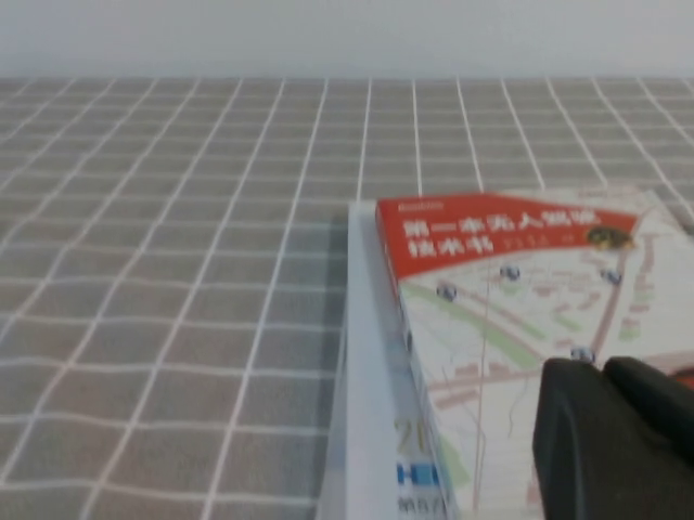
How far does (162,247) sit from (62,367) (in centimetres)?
12.4

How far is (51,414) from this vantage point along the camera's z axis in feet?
1.068

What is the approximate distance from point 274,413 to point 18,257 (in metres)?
0.238

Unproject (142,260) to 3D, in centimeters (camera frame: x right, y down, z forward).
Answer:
(-13.2, -0.5, 44.1)

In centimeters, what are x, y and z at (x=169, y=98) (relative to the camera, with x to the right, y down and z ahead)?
(-18.3, -18.3, 70.7)

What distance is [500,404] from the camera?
0.908ft

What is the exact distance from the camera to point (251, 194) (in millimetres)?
517

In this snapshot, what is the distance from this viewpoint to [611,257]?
0.364 meters

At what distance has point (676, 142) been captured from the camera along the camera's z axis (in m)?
0.578

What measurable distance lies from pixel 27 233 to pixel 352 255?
0.792 feet

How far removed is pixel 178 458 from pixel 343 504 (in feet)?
0.262

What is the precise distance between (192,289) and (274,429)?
13.1cm

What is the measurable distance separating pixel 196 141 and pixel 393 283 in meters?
0.319

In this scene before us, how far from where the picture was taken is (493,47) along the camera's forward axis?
71.1 cm

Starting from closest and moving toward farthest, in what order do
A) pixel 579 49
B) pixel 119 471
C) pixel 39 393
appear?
pixel 119 471
pixel 39 393
pixel 579 49

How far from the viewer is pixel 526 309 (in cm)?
32.9

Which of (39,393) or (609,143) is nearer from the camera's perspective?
(39,393)

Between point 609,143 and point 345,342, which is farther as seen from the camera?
point 609,143

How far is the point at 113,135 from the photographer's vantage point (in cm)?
62.4

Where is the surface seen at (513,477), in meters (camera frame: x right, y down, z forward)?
(0.064, 0.078, 0.246)

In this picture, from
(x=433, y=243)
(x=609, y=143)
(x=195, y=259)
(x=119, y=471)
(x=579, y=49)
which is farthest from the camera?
(x=579, y=49)

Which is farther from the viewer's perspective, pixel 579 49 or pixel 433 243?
pixel 579 49

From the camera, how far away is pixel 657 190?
50.5 centimetres
